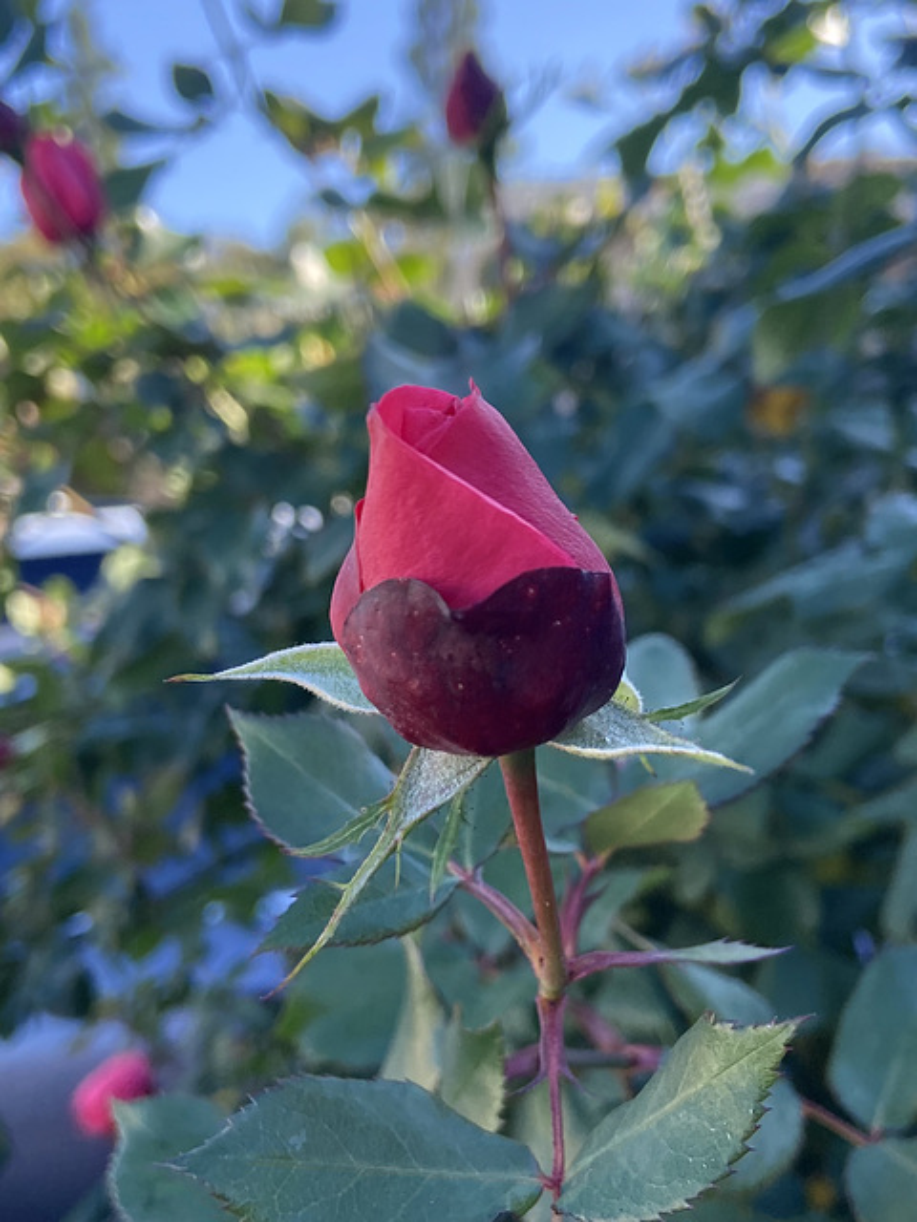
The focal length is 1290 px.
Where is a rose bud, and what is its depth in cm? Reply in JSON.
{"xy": [472, 585], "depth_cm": 13.4}
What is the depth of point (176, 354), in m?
0.444
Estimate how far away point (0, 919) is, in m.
0.470
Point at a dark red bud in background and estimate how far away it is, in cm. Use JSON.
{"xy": [62, 188], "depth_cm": 44.9}
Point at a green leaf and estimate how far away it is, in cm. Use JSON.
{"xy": [362, 1158], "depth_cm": 15.3}
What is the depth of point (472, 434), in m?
0.136
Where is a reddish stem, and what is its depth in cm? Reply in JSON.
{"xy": [547, 944], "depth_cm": 15.4}
